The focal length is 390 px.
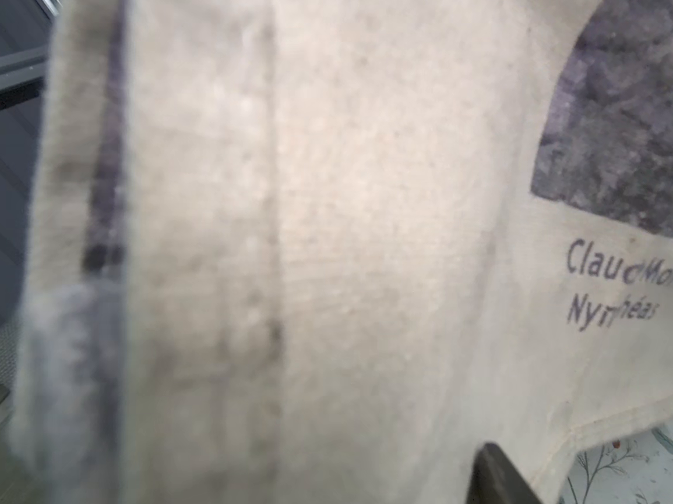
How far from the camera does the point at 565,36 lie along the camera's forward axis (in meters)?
0.09

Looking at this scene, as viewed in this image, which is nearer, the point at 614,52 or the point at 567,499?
the point at 614,52

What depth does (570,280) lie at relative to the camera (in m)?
0.11

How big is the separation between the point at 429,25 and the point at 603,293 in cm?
10.6

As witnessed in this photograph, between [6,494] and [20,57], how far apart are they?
0.50 m

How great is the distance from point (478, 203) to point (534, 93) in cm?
3.2

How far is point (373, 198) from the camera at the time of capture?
2.37 inches

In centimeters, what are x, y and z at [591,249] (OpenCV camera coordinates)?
(7.8, -0.1, 11.2)

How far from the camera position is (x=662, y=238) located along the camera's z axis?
124mm

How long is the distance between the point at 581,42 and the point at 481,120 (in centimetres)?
4.2

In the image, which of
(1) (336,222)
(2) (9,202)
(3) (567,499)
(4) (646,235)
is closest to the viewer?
(1) (336,222)

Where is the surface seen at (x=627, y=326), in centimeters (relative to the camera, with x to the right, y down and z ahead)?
(11.0, 2.6, 13.6)

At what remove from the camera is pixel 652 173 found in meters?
0.11

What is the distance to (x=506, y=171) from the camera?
84mm

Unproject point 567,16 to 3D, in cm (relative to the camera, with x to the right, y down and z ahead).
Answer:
(5.4, -5.1, 8.4)

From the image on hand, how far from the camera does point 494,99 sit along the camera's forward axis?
0.07 meters

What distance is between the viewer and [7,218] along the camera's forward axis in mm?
465

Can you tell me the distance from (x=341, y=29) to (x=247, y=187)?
0.03 metres

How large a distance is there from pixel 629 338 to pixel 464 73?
13.0 centimetres

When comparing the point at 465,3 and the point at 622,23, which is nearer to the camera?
the point at 465,3

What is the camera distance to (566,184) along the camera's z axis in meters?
0.10

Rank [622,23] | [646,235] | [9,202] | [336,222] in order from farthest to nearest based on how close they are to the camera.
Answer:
[9,202] > [646,235] > [622,23] > [336,222]
